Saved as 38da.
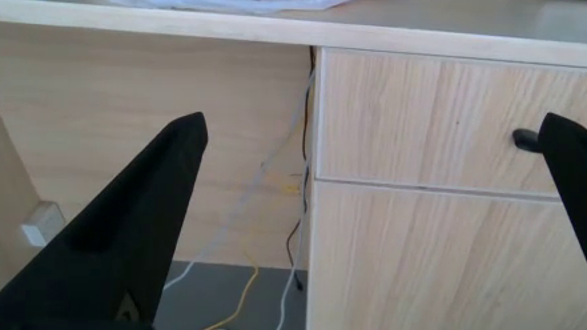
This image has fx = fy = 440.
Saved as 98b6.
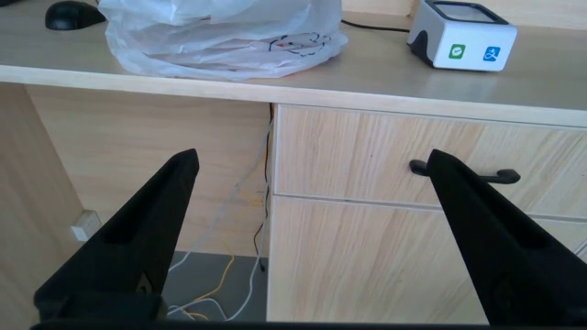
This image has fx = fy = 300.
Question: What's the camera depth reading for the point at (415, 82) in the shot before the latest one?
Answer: 12.7 in

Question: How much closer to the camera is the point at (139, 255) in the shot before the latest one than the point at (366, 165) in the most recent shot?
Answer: 11.0 in

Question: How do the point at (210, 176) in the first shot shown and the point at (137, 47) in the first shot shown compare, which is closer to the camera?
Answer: the point at (137, 47) in the first shot shown

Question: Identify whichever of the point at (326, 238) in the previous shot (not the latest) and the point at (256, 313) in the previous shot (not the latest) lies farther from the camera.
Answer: the point at (256, 313) in the previous shot (not the latest)

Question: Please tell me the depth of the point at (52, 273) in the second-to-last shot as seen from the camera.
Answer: 3.1 in

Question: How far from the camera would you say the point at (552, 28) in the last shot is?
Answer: 27.4 in

